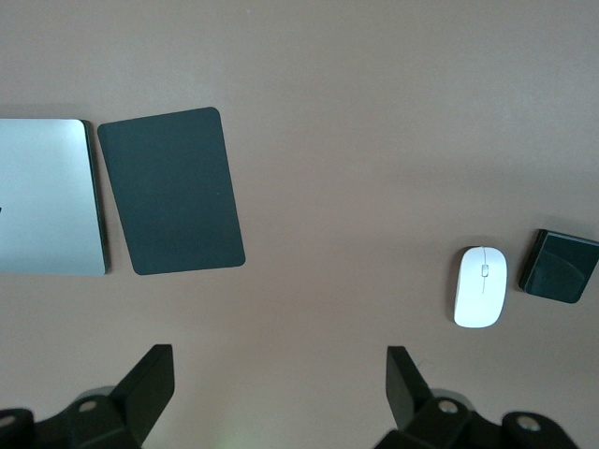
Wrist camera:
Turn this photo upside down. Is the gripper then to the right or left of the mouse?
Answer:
right
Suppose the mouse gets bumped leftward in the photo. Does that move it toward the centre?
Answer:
yes
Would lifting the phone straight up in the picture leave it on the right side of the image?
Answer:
yes
